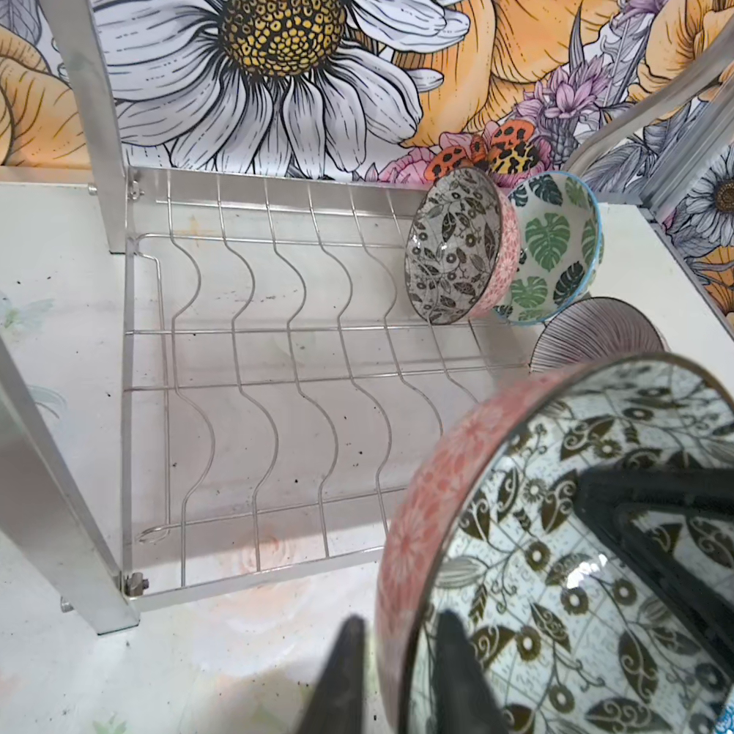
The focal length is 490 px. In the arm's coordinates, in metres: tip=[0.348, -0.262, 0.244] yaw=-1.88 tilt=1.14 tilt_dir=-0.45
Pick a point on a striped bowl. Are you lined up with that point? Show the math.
Striped bowl: pixel (601, 334)
Going straight down, the gripper lands at: (398, 650)
Offset right in the picture ~ 0.202 m
Offset up in the picture ~ 0.228 m
Picture right, in the arm's axes = (cos(yaw), sin(yaw)) = (cos(-1.88), sin(-1.88)) = (-0.304, -0.953)
Picture up, in the arm's axes = (-sin(yaw), cos(yaw)) = (0.953, -0.304)
Move = offset right * picture right + offset up * picture up = 0.202 * (-0.304, -0.953) + 0.228 * (0.953, -0.304) = (0.156, -0.262) m
Goal = tip + move = (0.348, -0.262) + (0.156, -0.262) = (0.504, -0.524) m
Length of the move = sqrt(0.156**2 + (-0.262)**2) = 0.305 m
Lined up (within 0.02 m)? 0.305 >= 0.02, so no
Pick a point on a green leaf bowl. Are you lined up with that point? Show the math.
Green leaf bowl: pixel (551, 246)
Going straight down, the gripper lands at: (398, 650)
Offset right in the picture ~ 0.196 m
Offset up in the picture ~ 0.343 m
Picture right, in the arm's axes = (cos(yaw), sin(yaw)) = (cos(-1.88), sin(-1.88)) = (-0.304, -0.953)
Picture up, in the arm's axes = (-sin(yaw), cos(yaw)) = (0.953, -0.304)
Move = offset right * picture right + offset up * picture up = 0.196 * (-0.304, -0.953) + 0.343 * (0.953, -0.304) = (0.267, -0.291) m
Goal = tip + move = (0.348, -0.262) + (0.267, -0.291) = (0.615, -0.553) m
Length of the move = sqrt(0.267**2 + (-0.291)**2) = 0.395 m
Lined up (within 0.02 m)? 0.395 >= 0.02, so no
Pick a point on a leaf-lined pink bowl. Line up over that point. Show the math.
Leaf-lined pink bowl: pixel (452, 246)
Going straight down, the gripper lands at: (398, 650)
Offset right in the picture ~ 0.104 m
Offset up in the picture ~ 0.332 m
Picture right, in the arm's axes = (cos(yaw), sin(yaw)) = (cos(-1.88), sin(-1.88)) = (-0.304, -0.953)
Picture up, in the arm's axes = (-sin(yaw), cos(yaw)) = (0.953, -0.304)
Move = offset right * picture right + offset up * picture up = 0.104 * (-0.304, -0.953) + 0.332 * (0.953, -0.304) = (0.285, -0.200) m
Goal = tip + move = (0.348, -0.262) + (0.285, -0.200) = (0.633, -0.462) m
Length of the move = sqrt(0.285**2 + (-0.200)**2) = 0.348 m
Lined up already (within 0.02 m)? 0.348 >= 0.02, so no
